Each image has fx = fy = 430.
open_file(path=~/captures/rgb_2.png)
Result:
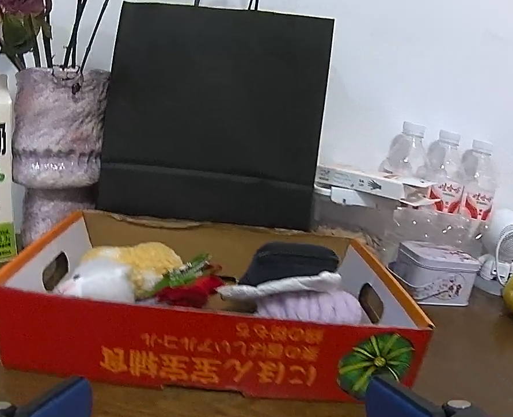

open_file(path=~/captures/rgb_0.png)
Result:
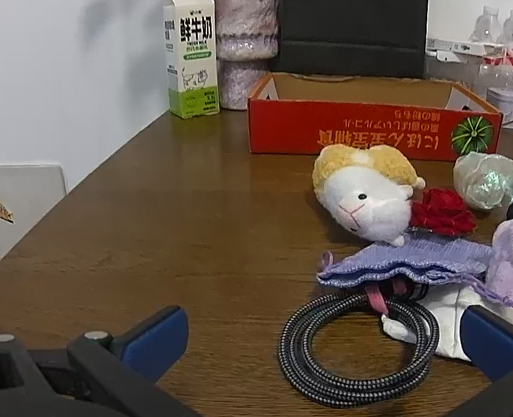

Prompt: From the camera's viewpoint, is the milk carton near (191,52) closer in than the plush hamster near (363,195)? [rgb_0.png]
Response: No

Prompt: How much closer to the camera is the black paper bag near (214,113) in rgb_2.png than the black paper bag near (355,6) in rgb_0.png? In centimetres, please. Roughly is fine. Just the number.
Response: 17

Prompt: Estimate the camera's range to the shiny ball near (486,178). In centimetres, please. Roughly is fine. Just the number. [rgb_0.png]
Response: 35

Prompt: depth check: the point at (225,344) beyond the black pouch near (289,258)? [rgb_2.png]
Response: No

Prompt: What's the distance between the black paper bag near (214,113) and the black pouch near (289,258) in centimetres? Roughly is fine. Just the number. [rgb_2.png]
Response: 22

